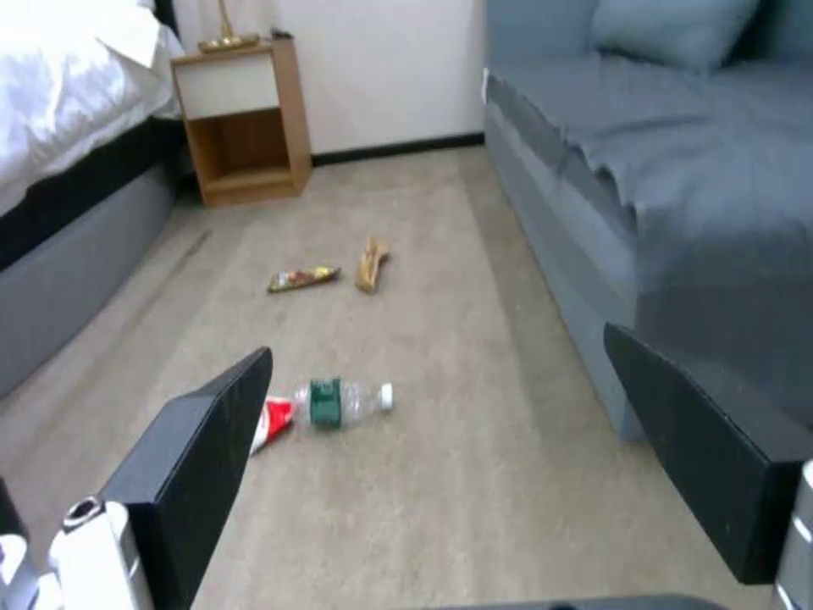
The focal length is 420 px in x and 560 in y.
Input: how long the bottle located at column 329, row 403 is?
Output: 18 cm
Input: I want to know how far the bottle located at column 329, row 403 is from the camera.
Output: 72 cm
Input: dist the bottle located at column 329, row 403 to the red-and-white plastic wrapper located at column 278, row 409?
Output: 10 cm
